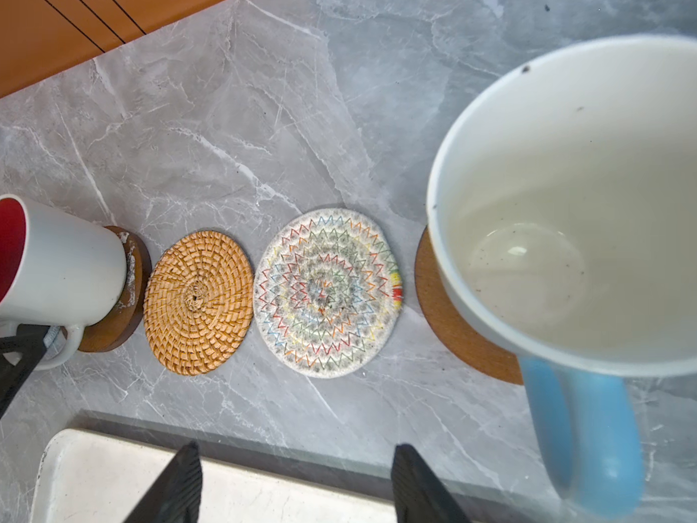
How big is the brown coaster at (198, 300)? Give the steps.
Physical size ≈ 10.6 cm
Opposite edges: (197, 374), (199, 232)
Size in pixels = √((199 - 197)² + (374 - 232)²) = 142 px
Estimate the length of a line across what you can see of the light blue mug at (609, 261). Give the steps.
Physical size ≈ 11.6 cm
Opposite edges: (609, 38), (609, 516)
Size in pixels = 516 - 38 = 478 px
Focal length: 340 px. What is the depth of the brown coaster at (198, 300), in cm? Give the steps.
Depth = focal length · physical size / size in pixels = 340 · 10.6 / 142 = 25.4 cm
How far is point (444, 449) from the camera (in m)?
0.185
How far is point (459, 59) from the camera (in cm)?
22.7
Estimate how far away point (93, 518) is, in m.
0.267
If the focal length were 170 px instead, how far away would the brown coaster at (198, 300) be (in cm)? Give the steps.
Depth = focal length · physical size / size in pixels = 170 · 10.6 / 142 = 12.7 cm
